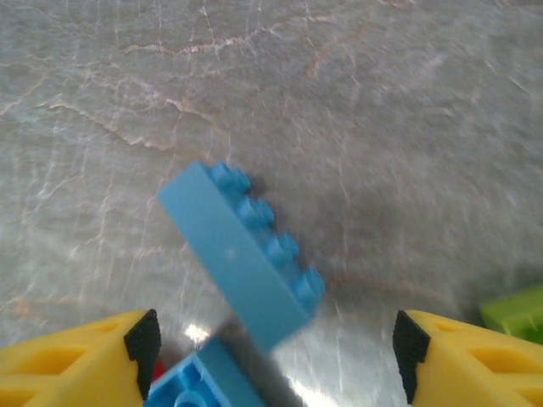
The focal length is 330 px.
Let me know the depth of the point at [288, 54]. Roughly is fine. The point at [288, 54] sits about 14 cm away.
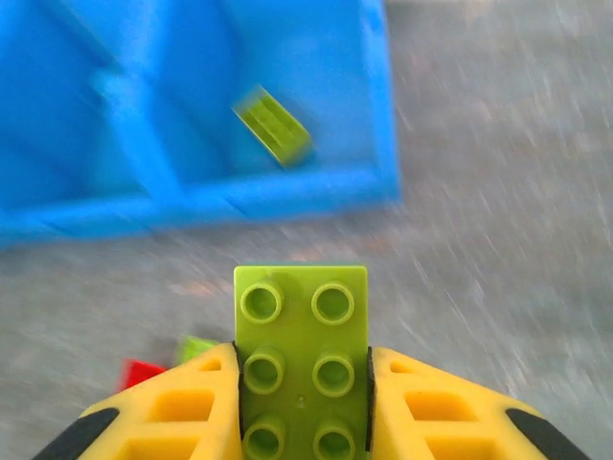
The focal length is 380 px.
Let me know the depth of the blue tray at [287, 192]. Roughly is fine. The blue tray at [287, 192] sits about 24 cm away.
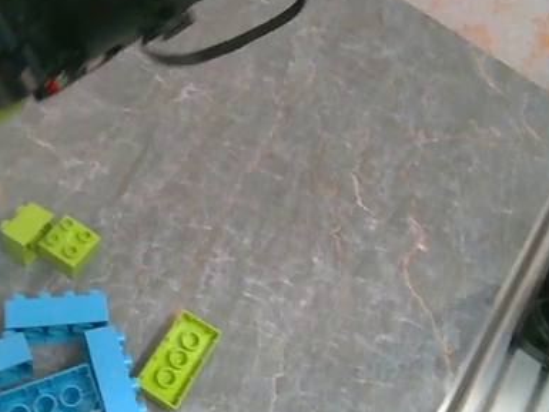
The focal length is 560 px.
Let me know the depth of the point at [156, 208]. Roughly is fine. The point at [156, 208] sits about 44 cm away.
